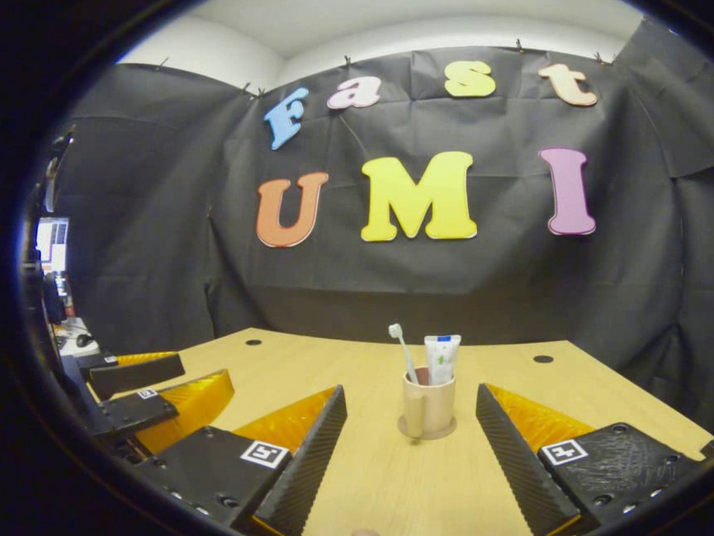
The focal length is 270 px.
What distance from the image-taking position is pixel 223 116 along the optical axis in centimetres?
109.3

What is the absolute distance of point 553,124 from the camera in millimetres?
579

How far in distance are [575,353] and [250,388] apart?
0.800 meters

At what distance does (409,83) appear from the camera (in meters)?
0.836

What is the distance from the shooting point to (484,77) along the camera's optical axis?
71.0 cm

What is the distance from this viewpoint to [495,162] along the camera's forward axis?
2.225ft

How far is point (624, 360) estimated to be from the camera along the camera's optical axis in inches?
17.79

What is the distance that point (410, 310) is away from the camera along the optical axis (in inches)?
30.30

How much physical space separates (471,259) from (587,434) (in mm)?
705

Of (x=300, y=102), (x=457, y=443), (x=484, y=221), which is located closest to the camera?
(x=457, y=443)

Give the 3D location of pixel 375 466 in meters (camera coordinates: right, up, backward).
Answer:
(0.004, -0.295, -0.257)

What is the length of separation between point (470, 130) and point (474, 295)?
0.629 metres

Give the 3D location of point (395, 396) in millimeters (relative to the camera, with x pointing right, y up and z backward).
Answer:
(62, -279, -450)

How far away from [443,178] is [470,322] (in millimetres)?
506

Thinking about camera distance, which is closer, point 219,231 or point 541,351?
point 541,351

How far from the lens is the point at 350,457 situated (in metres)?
0.278

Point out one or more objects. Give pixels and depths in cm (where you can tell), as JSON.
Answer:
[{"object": "white toothpaste tube", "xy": [442, 358], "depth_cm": 32.0}, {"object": "round coaster", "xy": [426, 431], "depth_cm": 31.5}, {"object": "toothbrush", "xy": [403, 351]}, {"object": "wooden desktop", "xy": [411, 479]}]

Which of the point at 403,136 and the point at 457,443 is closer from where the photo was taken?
the point at 457,443
